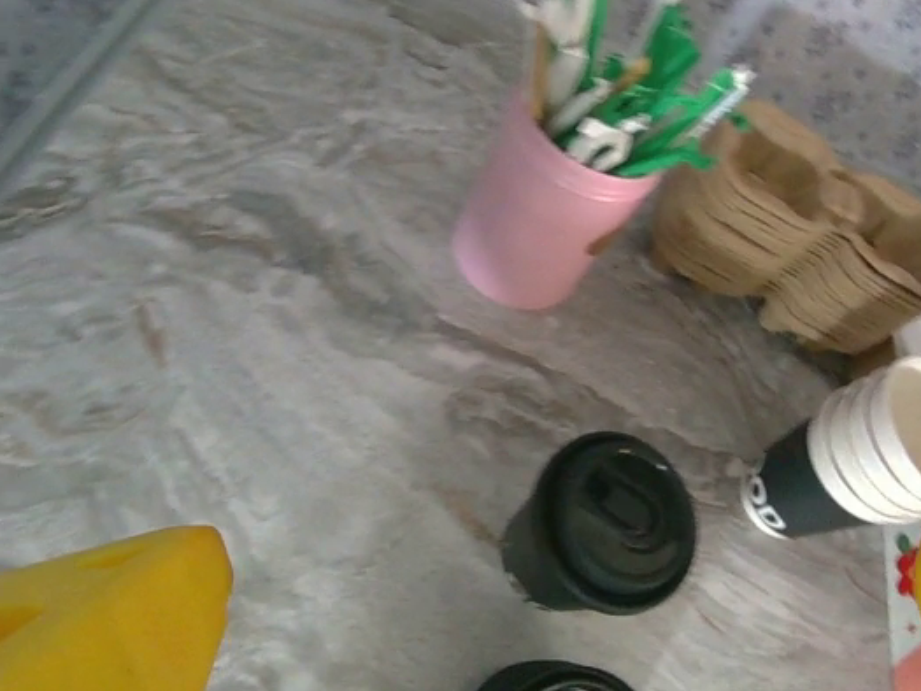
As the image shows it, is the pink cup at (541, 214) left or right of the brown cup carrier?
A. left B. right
A. left
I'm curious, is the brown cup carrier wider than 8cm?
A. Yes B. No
A. Yes
